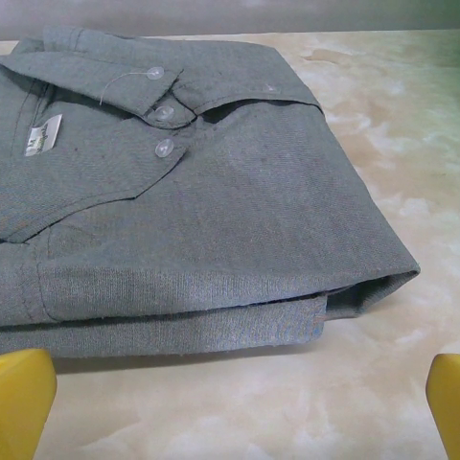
Hey, the gripper's getting a bit close to the grey shirt seen at 196,216 — which way should it scoot sideways to back off?
[A] right [B] left
A
Vertical direction only, in the image: which way is the pale button seen at 164,112 from the grey shirt seen at 196,216, up or down?
[A] down [B] up
B
Left or right in the image: which way should the pale button seen at 164,112 be moved to line up with the gripper?
[A] left [B] right
B
Is the white button seen at 164,148 more than 7 cm distant from the gripper fingertips along a straight line?
[A] Yes [B] No
A
